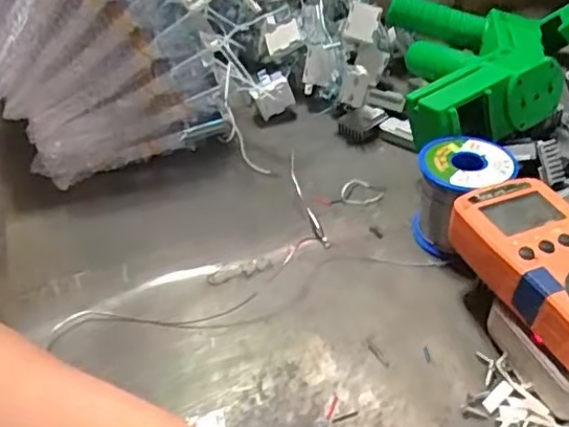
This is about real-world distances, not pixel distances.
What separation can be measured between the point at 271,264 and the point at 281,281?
1.8 cm

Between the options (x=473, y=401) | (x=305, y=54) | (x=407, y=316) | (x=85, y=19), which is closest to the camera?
(x=473, y=401)

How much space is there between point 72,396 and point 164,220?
0.28m

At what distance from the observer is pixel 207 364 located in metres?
0.37

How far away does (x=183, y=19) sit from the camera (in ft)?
1.52

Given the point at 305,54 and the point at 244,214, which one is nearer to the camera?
the point at 244,214

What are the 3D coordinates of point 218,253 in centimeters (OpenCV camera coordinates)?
(-4.7, 2.8, 43.3)

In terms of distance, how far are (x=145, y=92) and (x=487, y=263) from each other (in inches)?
11.70

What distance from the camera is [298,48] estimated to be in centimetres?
57.6

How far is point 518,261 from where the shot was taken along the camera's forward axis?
12.82 inches

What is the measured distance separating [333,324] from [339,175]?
0.501 feet

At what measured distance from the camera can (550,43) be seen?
63.5 centimetres

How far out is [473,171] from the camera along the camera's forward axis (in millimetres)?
402

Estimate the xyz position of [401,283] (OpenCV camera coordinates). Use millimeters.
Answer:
(79, 47, 408)

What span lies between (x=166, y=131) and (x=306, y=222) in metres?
0.15

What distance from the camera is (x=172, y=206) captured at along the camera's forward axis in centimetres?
49.2

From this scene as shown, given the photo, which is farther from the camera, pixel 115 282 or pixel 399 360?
pixel 115 282

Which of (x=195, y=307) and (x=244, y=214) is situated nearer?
(x=195, y=307)

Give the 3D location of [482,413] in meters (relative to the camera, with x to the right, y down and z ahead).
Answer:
(0.108, 0.109, 0.329)

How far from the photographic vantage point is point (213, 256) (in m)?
0.42

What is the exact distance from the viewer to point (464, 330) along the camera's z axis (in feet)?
1.24

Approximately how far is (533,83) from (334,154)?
0.576 feet

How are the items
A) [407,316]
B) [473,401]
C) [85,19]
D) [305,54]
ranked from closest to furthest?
[473,401] → [407,316] → [85,19] → [305,54]
